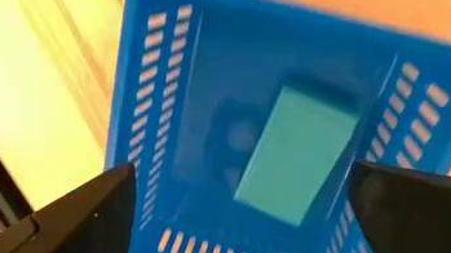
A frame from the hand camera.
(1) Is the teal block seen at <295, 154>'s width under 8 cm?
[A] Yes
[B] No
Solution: A
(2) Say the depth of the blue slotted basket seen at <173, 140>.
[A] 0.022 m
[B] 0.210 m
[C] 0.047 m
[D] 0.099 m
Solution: B
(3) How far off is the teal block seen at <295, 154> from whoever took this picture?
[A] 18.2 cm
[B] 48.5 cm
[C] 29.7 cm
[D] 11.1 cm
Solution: A
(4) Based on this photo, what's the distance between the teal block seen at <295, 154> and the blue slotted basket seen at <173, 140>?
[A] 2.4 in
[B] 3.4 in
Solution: A
